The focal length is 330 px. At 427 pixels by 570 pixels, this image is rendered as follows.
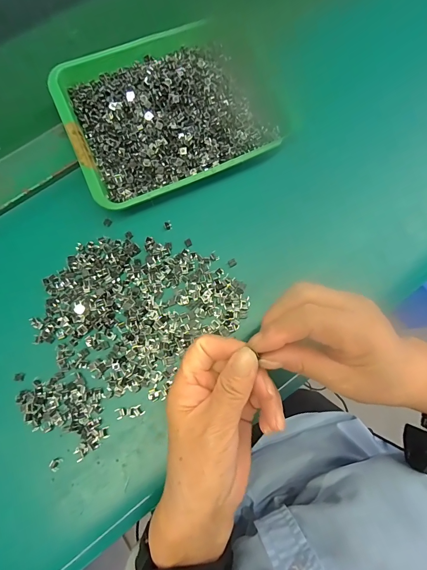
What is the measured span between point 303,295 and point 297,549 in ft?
0.575

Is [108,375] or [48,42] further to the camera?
[48,42]

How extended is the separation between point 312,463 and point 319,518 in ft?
0.464

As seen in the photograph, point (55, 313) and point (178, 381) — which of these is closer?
point (178, 381)

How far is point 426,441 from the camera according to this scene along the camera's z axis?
0.233m

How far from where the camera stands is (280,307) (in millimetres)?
208

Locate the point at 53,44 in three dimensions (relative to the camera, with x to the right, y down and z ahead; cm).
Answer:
(-19.1, -28.7, 38.9)

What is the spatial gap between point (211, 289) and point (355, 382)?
14.1cm

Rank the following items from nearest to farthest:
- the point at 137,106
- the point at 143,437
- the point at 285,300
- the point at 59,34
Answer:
the point at 285,300, the point at 143,437, the point at 137,106, the point at 59,34

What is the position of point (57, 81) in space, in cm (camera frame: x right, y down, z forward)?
(-15.5, -20.2, 32.3)

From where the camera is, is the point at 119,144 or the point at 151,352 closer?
the point at 151,352

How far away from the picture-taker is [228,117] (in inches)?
12.90

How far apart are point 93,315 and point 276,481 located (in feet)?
0.900

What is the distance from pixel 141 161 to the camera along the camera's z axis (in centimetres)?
31.7

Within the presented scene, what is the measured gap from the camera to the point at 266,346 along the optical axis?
0.206 metres

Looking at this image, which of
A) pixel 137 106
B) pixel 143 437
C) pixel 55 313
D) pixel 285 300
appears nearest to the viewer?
pixel 285 300

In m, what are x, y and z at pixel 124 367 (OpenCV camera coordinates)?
(-0.077, 0.071, 0.280)

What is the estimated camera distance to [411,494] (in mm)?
221

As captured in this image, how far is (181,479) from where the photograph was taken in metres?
0.202

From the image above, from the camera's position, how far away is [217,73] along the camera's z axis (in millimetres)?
338

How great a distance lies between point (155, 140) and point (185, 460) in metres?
0.278

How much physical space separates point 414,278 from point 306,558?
9.57 inches

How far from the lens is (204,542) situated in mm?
215
